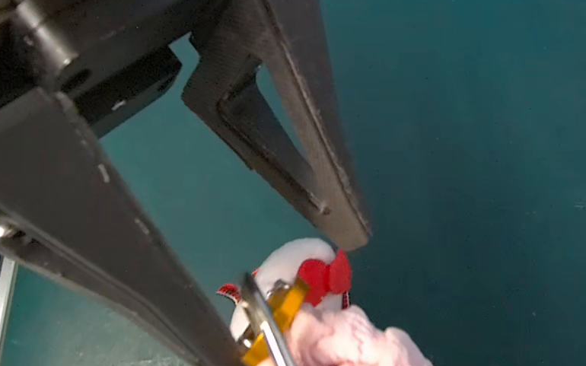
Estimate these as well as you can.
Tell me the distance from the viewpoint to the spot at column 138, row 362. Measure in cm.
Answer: I'd say 28.9 cm.
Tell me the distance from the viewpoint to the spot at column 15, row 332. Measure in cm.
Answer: I'd say 30.7 cm.
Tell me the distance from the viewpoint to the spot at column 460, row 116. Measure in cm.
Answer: I'd say 33.7 cm.
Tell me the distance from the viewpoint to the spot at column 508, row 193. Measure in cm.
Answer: I'd say 30.5 cm.
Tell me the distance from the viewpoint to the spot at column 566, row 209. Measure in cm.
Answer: I'd say 29.6 cm.
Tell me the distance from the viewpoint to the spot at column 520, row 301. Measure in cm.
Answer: I'd say 27.4 cm.
